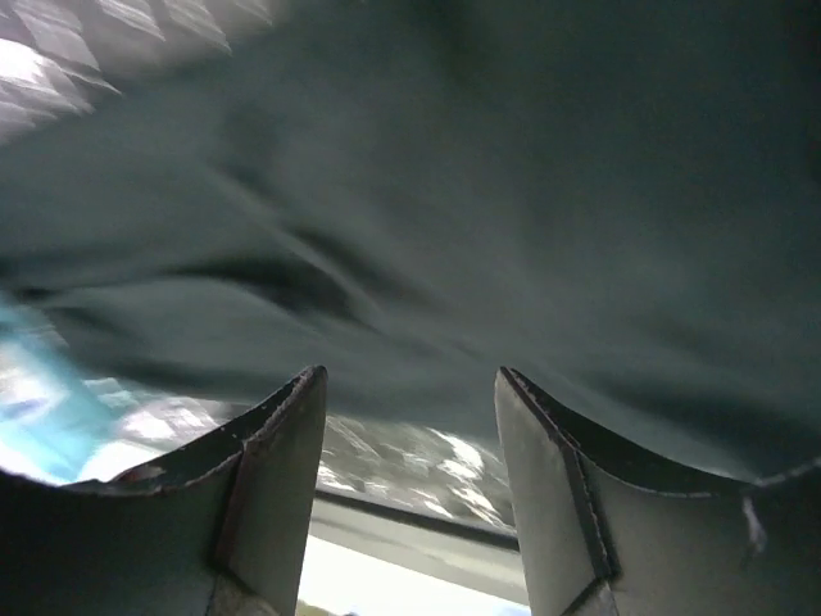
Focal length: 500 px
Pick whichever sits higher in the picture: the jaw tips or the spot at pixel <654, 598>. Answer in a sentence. In the picture, the jaw tips appear higher than the spot at pixel <654, 598>.
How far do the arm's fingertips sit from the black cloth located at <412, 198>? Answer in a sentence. I estimate 0.081 metres.
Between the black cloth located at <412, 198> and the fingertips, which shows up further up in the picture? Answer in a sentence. In the picture, the black cloth located at <412, 198> appears further up.
